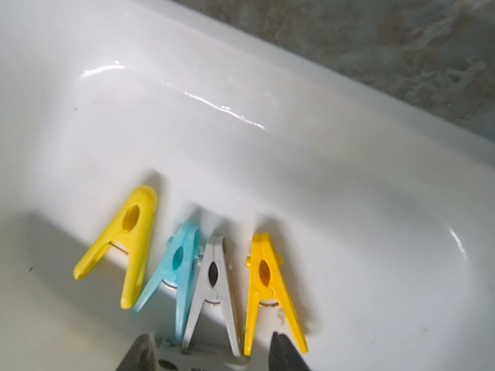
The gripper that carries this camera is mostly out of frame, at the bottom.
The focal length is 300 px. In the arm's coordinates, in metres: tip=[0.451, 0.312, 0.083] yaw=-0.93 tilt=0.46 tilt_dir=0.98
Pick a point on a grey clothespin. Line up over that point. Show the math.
Grey clothespin: pixel (214, 290)
Where the gripper would land: (225, 283)
Error right in the image ≈ -0.007 m
Error up in the image ≈ -0.005 m
Image right, in the arm's axes = (cos(yaw), sin(yaw)) = (cos(-0.93), sin(-0.93)) = (0.598, -0.802)
Image up, in the arm's axes = (-sin(yaw), cos(yaw)) = (0.802, 0.598)
Move = error right × image right + error up × image up = -0.007 × (0.598, -0.802) + (-0.005) × (0.802, 0.598) = (-0.008, 0.003) m
Target = tip + move = (0.451, 0.312) + (-0.008, 0.003) = (0.443, 0.315) m
Distance to move = √((-0.008)² + 0.003²) = 0.009 m
Already lined up (within 0.02 m)? 0.009 < 0.02, so yes
